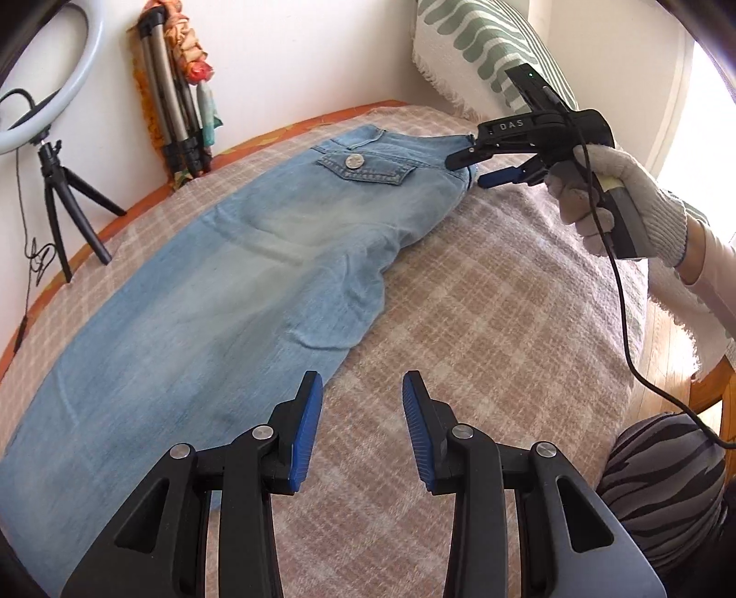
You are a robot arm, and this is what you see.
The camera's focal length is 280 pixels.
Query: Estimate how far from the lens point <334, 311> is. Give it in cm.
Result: 17.1 cm
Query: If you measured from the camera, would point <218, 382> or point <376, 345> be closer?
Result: Point <218, 382>
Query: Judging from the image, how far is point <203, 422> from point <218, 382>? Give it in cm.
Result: 2.7 cm
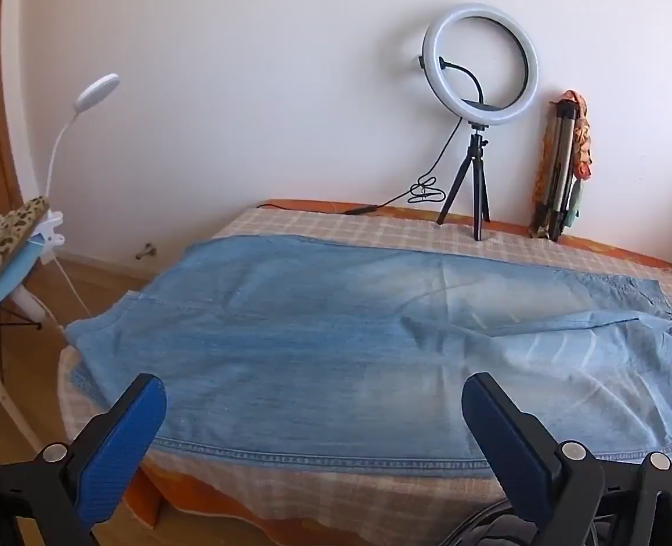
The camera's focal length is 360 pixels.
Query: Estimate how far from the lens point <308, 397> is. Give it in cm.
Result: 31.2 cm
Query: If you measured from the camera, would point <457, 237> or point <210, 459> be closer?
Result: Point <210, 459>
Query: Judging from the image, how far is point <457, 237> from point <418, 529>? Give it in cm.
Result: 49.2 cm
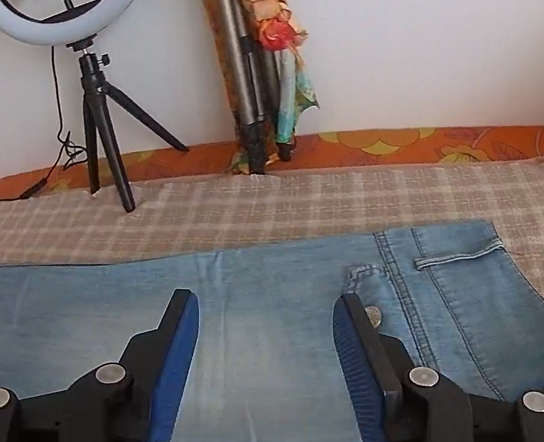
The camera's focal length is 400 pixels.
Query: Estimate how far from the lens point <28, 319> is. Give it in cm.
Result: 38.3 cm
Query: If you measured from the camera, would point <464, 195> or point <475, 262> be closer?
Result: Point <475, 262>
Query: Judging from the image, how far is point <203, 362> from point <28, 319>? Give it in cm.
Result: 23.1 cm
